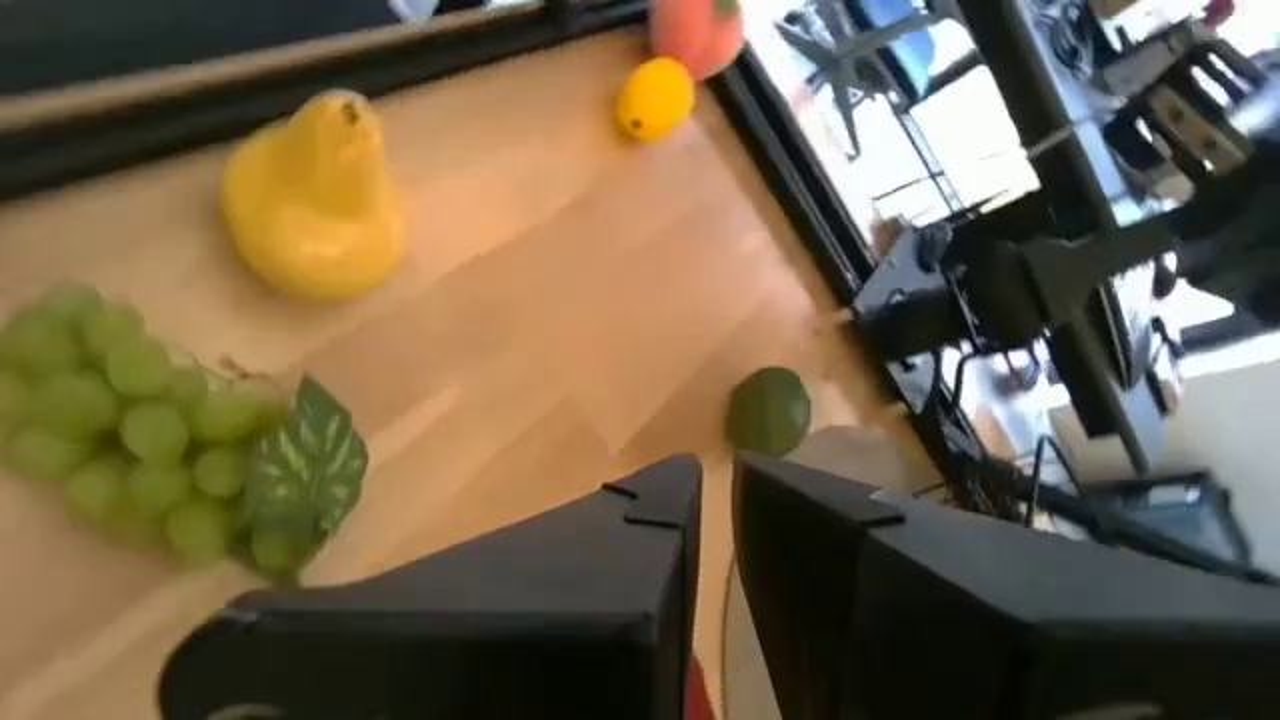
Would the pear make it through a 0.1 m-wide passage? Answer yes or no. yes
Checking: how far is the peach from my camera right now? 0.466 m
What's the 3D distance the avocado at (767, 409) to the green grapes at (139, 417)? 0.346 m
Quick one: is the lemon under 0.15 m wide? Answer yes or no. yes
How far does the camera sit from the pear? 0.255 m
